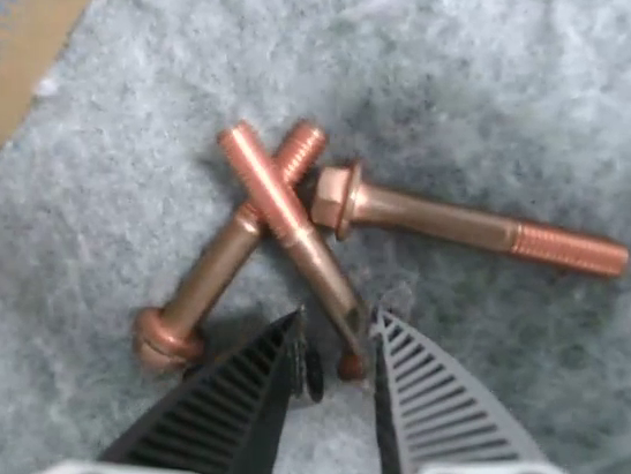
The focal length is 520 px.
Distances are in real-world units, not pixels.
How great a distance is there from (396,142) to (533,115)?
0.032 metres

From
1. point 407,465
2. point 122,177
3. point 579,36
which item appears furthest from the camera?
point 122,177

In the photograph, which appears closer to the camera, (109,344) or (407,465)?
(407,465)

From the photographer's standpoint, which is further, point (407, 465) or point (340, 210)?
point (340, 210)

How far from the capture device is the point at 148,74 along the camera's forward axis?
0.133 meters

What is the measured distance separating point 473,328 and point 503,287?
1.3 cm

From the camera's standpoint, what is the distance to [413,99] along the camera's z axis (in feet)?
0.407

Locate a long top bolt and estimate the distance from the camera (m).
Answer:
[285, 216], 0.122 m

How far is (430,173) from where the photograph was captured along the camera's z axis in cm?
12.7

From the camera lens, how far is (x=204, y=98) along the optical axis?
0.132 m

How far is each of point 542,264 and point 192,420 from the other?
0.088 meters

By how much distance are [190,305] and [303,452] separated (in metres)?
0.054

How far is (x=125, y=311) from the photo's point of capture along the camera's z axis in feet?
0.482

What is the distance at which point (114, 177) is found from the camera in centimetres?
13.9

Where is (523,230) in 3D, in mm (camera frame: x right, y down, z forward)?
(49, -2, 121)

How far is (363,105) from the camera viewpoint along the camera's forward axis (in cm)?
12.6

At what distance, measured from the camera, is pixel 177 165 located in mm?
136

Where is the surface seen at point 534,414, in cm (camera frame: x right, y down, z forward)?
(5.8, 4.7, 13.5)
